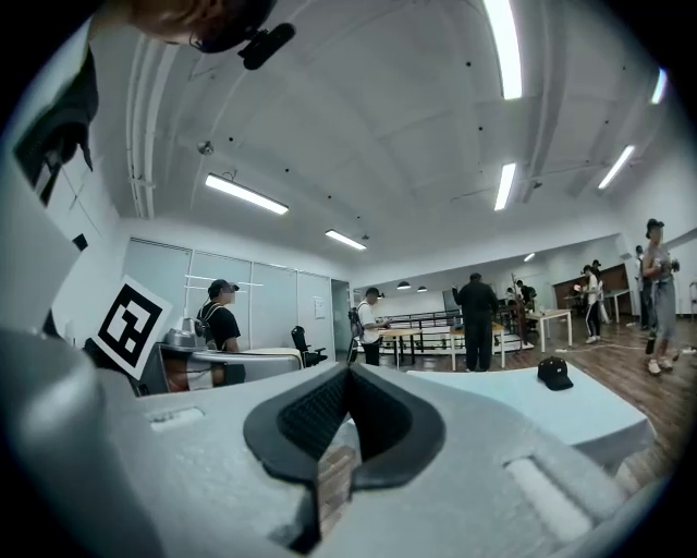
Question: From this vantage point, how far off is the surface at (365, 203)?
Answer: Its depth is about 3.48 m.

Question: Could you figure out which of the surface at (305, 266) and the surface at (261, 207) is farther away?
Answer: It's the surface at (305, 266).

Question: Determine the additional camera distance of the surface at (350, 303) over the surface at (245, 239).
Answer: Just about 2.13 m.

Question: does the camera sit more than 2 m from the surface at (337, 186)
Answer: Yes

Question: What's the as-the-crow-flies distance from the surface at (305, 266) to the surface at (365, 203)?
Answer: It's about 2.05 m.

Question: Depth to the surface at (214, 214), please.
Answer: Around 2.36 m.

